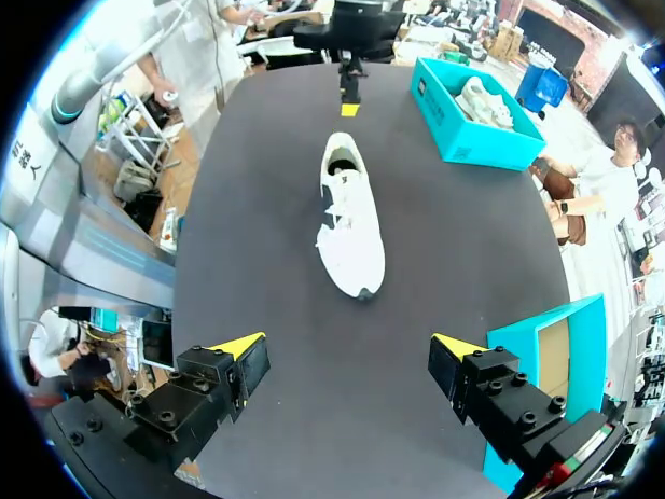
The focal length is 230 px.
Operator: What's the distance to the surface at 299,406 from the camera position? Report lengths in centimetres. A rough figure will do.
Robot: 33 cm
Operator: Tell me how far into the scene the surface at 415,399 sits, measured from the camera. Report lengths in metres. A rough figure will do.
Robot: 0.32 m
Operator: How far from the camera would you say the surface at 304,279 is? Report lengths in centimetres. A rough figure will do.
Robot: 40 cm
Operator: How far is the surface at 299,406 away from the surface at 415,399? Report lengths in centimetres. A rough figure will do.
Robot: 21 cm
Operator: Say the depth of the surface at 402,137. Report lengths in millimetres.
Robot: 517 mm
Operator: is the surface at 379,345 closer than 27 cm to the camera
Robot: no
